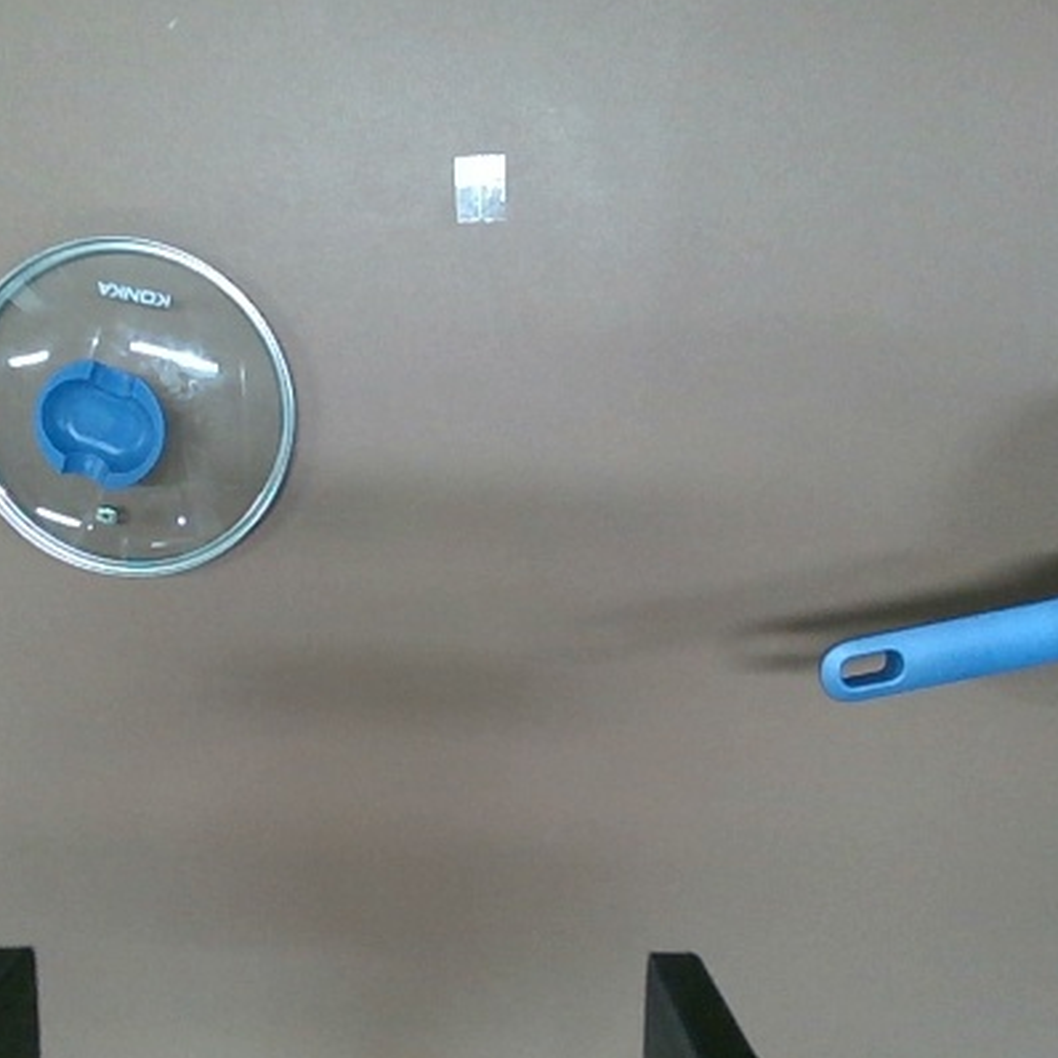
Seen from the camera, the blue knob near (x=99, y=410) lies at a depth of 0.496 m.
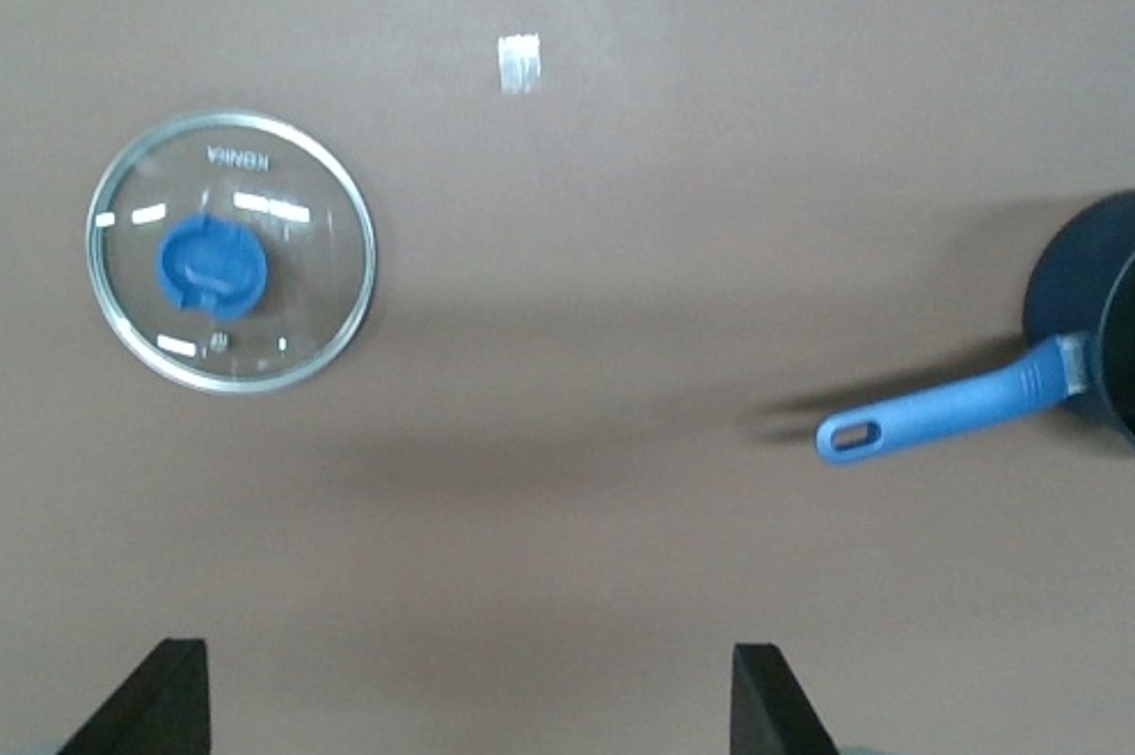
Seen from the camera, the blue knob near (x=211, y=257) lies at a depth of 0.511 m.
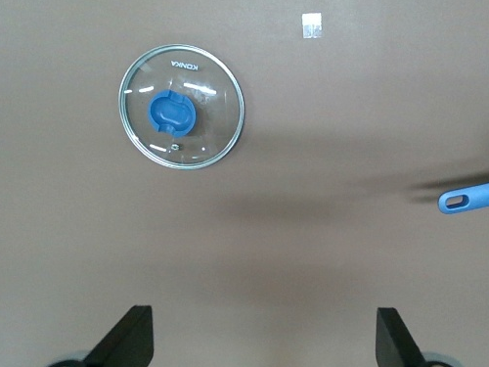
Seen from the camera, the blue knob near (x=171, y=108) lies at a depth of 0.495 m.
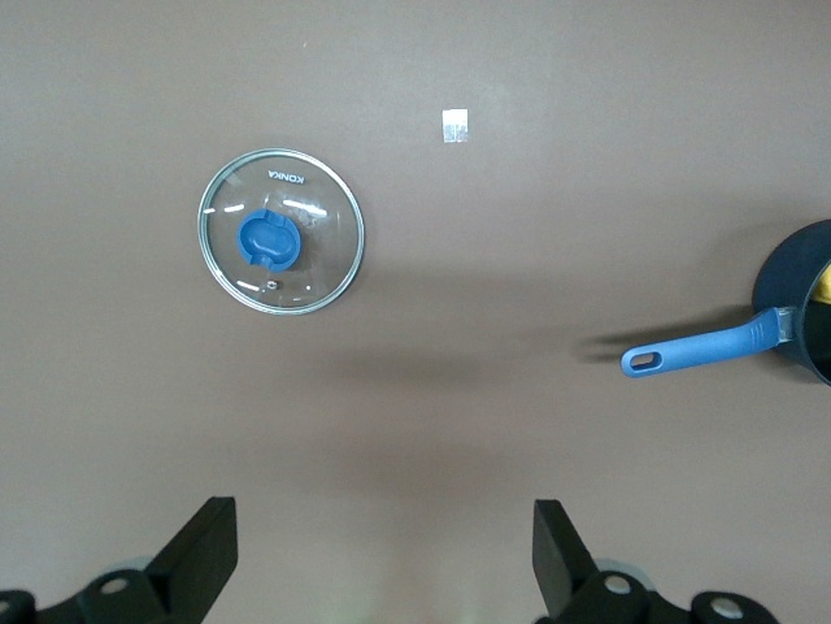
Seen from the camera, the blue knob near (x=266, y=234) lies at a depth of 0.496 m.
